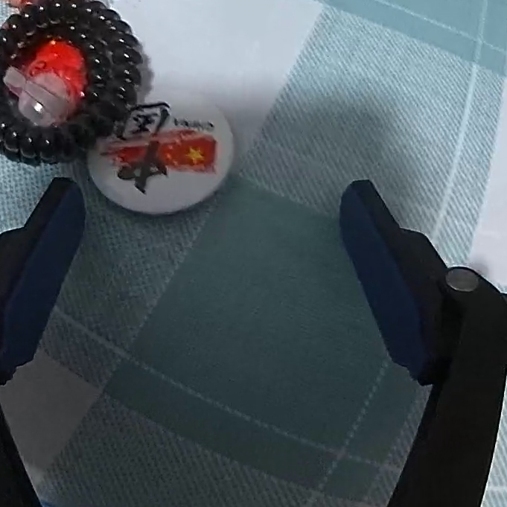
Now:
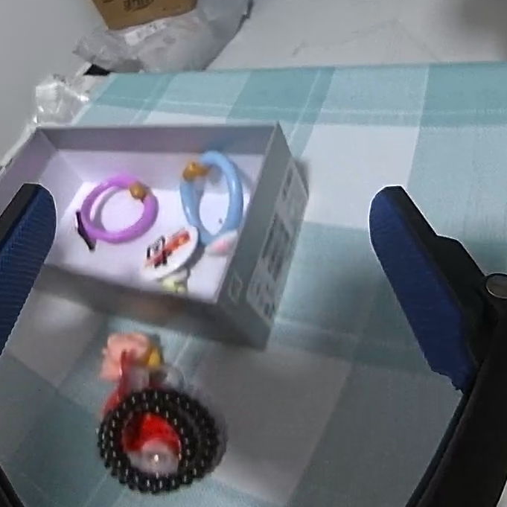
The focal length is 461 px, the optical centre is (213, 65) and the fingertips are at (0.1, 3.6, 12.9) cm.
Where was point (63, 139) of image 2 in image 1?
out of view
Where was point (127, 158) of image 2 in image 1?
out of view
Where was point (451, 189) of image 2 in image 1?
out of view
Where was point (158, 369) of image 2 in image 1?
out of view
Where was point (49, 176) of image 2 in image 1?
out of view
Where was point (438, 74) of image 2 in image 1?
out of view
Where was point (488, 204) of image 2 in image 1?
out of view
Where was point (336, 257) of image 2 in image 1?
out of view
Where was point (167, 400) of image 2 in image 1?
[85, 15]
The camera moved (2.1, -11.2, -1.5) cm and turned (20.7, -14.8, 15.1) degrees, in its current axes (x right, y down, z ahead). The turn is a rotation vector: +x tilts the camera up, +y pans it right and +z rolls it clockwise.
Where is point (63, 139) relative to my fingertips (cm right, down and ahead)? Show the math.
Match in image 1: out of view, so can't triangulate
Estimated depth ≈ 30.3 cm
Right of the camera ≈ -10.3 cm
Down from the camera ≈ 5.1 cm
From the fingertips = (right, down, depth) - fingertips = (-10.3, 5.1, 30.3) - (0.1, 3.6, 12.9) = (-10.4, 1.5, 17.4) cm
Between the fingers? no
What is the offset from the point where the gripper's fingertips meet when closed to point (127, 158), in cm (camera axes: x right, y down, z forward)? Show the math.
Match in image 1: out of view, so can't triangulate
Estimated depth ≈ 28.9 cm
Right of the camera ≈ -5.5 cm
Down from the camera ≈ 6.0 cm
From the fingertips = (right, down, depth) - fingertips = (-5.5, 6.0, 28.9) - (0.1, 3.6, 12.9) = (-5.6, 2.4, 16.0) cm
Between the fingers? no
